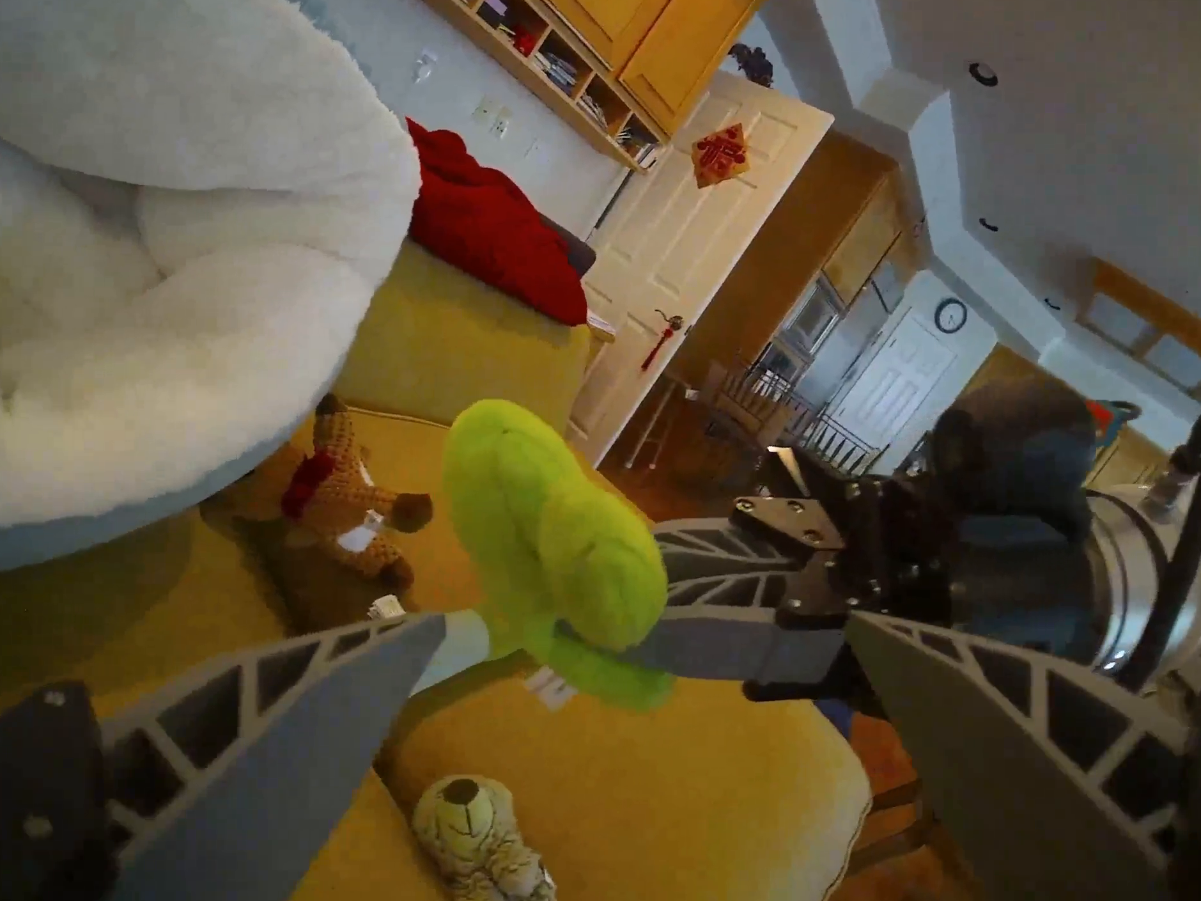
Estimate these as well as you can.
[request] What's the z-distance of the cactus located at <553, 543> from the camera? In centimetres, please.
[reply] Around 14.1 cm.
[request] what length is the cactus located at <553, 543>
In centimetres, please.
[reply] About 8.5 cm.
